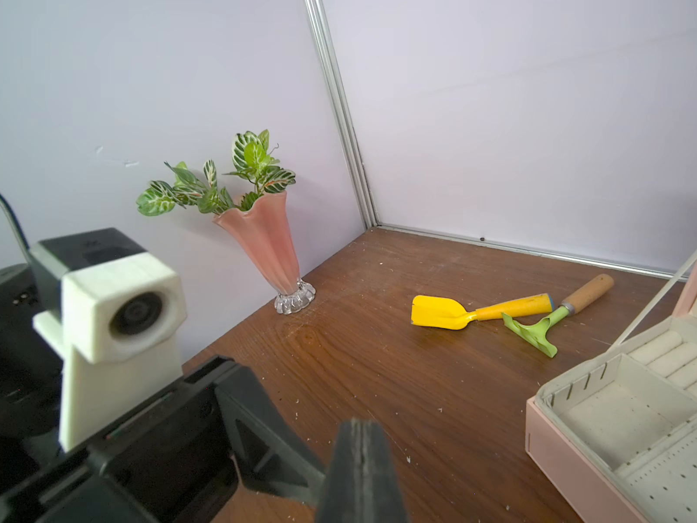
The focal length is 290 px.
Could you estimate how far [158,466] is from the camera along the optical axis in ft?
0.424

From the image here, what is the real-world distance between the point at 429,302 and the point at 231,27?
60.6 centimetres

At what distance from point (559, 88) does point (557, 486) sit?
1.565 ft

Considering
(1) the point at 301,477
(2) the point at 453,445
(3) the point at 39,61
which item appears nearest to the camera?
(1) the point at 301,477

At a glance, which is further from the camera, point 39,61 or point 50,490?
point 39,61

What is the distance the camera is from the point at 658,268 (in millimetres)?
442

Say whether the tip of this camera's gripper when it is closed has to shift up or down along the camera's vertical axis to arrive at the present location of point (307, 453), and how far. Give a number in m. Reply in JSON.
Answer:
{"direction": "down", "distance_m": 0.029}

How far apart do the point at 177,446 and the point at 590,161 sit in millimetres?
587

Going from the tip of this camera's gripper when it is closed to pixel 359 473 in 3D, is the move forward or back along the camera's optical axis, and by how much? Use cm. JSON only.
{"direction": "back", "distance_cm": 2.1}

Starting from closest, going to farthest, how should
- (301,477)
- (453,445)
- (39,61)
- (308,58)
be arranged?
(301,477) → (453,445) → (39,61) → (308,58)

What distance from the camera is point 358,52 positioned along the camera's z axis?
2.146 feet

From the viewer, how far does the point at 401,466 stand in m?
0.323

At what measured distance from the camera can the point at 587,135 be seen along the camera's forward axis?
1.431ft

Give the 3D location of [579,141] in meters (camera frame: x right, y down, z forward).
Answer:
(0.348, -0.168, 0.447)

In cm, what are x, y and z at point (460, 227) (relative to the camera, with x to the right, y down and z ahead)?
(25.6, -7.2, 67.7)

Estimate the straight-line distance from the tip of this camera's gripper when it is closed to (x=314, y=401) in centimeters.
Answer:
36.2

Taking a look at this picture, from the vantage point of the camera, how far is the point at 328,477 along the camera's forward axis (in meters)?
0.071

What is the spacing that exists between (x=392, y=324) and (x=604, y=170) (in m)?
0.387

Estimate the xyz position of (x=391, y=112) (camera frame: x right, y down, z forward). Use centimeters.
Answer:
(9.7, -31.5, 66.6)

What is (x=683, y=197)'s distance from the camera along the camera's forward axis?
0.393m

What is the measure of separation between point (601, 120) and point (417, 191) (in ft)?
1.167

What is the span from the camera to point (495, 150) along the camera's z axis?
1.779 ft

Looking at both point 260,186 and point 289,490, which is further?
point 260,186

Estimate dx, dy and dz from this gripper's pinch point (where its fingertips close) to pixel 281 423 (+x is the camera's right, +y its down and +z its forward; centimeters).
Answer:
(-3.2, 2.1, 4.4)

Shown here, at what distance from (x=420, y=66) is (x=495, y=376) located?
0.527m

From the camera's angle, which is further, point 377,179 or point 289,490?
point 377,179

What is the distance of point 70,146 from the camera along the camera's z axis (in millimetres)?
439
